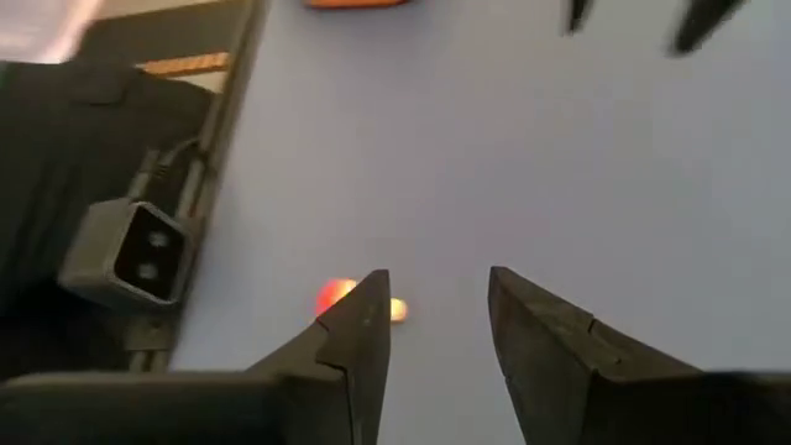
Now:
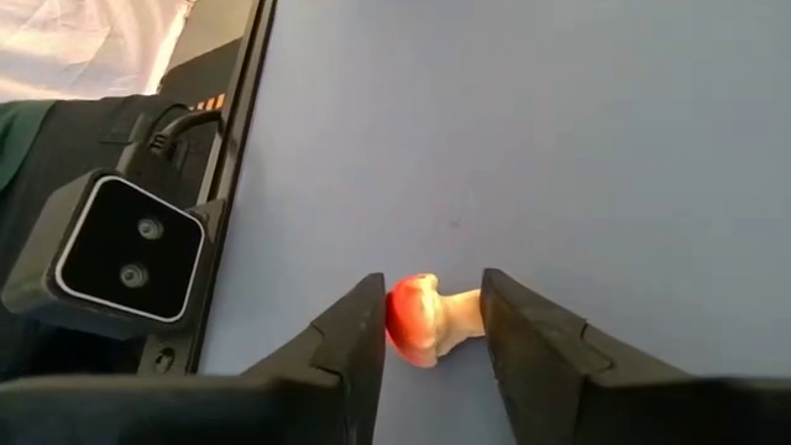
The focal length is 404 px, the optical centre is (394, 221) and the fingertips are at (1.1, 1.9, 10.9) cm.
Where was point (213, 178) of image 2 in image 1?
[193, 199]
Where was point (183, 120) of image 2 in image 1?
[178, 152]
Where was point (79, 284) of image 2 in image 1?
[119, 275]
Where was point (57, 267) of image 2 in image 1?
[111, 264]
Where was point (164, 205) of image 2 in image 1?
[167, 222]
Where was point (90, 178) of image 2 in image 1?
[127, 202]
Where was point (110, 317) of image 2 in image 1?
[130, 297]
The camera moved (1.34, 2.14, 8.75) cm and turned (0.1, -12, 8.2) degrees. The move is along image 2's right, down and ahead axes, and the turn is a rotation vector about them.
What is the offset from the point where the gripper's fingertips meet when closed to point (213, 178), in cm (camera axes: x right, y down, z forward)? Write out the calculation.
Match in image 1: (193, 199)
Lens distortion: small
Corrected for the turn = (193, 199) rotated by (-0.1, 12, -8.2) degrees = (289, 222)
Parallax in x = 289 - 213 = 76 px
Pixels from centre = 289 - 394 = -105 px
Depth = (focal length * move right - pixels from centre * move ahead) / parallax = (404 * 1.34 - (-105) * 8.75) / 76 = (541.36 - (-918.75)) / 76 = 1460.11 / 76 = 19.2 cm
Right of the camera = (x - centre x) * depth / focal length = (213 - 394) * 19.2 / 404 = -8.6 cm
Down from the camera = (y - centre y) * depth / focal length = (178 - 221) * 19.2 / 404 = -2.0 cm
From the fingertips = (right, down, depth) - fingertips = (-8.6, -2.0, 19.2) - (1.1, 1.9, 10.9) = (-9.7, -3.9, 8.3) cm
If I closed now, would that point be between the fingertips? no
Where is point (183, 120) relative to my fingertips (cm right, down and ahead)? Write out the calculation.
Match in image 1: (178, 152)
Lens distortion: small
Corrected for the turn = (178, 152) rotated by (-0.1, 12, -8.2) degrees = (270, 182)
Parallax in x = 270 - 183 = 87 px
Pixels from centre = 270 - 394 = -124 px
Depth = (focal length * move right - pixels from centre * move ahead) / parallax = (404 * 1.34 - (-124) * 8.75) / 87 = (541.36 - (-1085)) / 87 = 1626.36 / 87 = 18.7 cm
Right of the camera = (x - centre x) * depth / focal length = (183 - 394) * 18.7 / 404 = -9.8 cm
Down from the camera = (y - centre y) * depth / focal length = (120 - 221) * 18.7 / 404 = -4.7 cm
From the fingertips = (right, down, depth) - fingertips = (-9.8, -4.7, 18.7) - (1.1, 1.9, 10.9) = (-10.9, -6.6, 7.8) cm
If I closed now, would that point be between the fingertips? no
